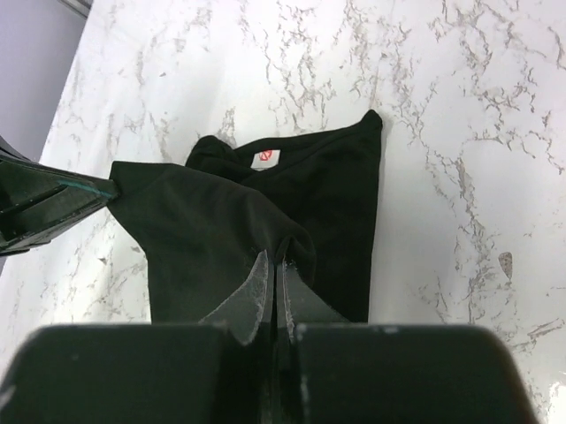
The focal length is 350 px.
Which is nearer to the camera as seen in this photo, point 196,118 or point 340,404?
point 340,404

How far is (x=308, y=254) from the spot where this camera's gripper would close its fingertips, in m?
0.01

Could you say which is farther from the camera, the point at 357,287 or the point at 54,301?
the point at 54,301

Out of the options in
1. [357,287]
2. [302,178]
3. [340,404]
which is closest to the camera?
[340,404]

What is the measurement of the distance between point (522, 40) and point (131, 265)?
0.41 m

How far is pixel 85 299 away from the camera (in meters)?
0.43

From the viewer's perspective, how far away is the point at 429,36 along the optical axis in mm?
262

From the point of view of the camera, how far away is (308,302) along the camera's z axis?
0.09 meters

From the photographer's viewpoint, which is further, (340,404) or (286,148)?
(286,148)

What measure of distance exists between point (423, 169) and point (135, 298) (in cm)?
32.0

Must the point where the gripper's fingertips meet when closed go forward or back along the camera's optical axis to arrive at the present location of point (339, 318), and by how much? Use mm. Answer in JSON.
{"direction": "back", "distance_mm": 68}

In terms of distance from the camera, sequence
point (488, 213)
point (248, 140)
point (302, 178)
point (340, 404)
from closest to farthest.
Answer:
1. point (340, 404)
2. point (488, 213)
3. point (302, 178)
4. point (248, 140)

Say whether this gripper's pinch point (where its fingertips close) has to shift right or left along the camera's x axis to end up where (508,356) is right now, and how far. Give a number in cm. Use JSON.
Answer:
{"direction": "right", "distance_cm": 2.3}

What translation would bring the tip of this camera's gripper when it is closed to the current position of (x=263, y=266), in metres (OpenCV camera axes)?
(-0.004, -0.002, -0.025)

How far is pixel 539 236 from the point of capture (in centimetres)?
19.8

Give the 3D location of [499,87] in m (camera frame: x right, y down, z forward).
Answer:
(0.145, -0.084, 0.228)

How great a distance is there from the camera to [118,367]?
0.03 meters

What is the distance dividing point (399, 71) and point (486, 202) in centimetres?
12.3

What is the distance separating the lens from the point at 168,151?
405 mm

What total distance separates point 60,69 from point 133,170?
0.55 m

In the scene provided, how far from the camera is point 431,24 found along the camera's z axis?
263 millimetres

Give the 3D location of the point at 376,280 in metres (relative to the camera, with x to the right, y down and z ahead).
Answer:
(0.067, 0.048, 0.243)

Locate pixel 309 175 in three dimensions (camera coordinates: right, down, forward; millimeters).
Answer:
(22, -30, 275)

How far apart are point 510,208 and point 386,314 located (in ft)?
0.34

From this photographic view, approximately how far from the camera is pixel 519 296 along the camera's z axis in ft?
0.65

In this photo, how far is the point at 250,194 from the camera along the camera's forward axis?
0.630 ft

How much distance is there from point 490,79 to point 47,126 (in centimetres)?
72.4
